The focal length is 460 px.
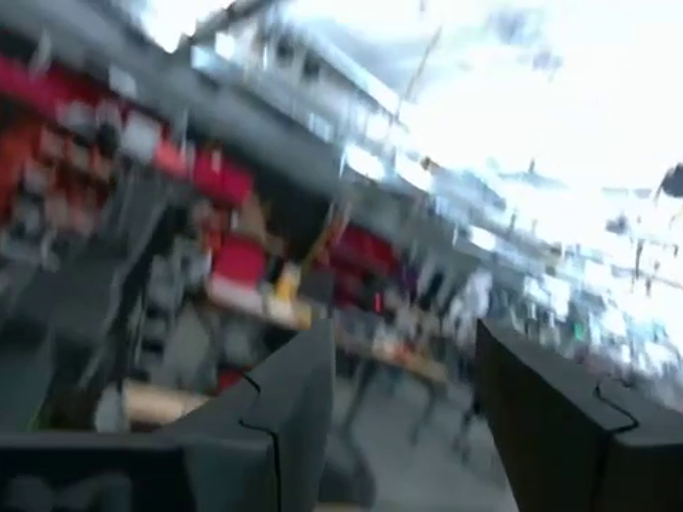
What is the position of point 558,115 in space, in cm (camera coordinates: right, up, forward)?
(182.9, 118.1, 380.1)

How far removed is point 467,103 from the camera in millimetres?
4285

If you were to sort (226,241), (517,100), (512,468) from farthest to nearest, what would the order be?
(517,100) → (226,241) → (512,468)

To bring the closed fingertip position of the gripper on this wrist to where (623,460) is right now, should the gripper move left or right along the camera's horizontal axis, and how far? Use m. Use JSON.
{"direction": "right", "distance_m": 0.019}

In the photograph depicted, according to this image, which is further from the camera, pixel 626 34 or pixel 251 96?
pixel 251 96

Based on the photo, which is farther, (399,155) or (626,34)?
(399,155)

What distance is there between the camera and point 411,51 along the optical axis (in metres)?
3.860

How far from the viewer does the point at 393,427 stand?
13.036ft

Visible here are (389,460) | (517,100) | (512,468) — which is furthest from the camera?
(517,100)

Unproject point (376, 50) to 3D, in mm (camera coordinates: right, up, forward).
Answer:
(313, 1829, 4086)

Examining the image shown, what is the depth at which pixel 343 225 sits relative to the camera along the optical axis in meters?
5.083

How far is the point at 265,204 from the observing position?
193.53 inches

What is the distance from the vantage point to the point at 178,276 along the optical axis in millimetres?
2279

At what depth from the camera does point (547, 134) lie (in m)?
4.121

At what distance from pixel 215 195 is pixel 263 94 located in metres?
3.004

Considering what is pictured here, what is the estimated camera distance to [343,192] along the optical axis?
16.703 ft

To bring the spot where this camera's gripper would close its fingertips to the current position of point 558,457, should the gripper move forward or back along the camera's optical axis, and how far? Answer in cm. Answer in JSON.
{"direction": "back", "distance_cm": 4.1}

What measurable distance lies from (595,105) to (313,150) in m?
2.781

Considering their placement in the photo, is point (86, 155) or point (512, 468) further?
point (86, 155)

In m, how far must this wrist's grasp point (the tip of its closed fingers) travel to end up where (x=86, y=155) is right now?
2.264

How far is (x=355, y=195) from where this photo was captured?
5096mm

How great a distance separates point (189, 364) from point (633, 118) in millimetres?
3597

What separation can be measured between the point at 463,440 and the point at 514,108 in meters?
3.089

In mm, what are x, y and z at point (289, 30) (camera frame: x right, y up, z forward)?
(-474, 2072, 4247)

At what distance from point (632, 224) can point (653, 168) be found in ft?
2.283

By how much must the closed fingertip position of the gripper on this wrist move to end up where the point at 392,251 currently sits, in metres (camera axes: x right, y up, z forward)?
(0.546, 0.074, 4.969)

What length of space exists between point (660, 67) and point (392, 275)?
9.899 feet
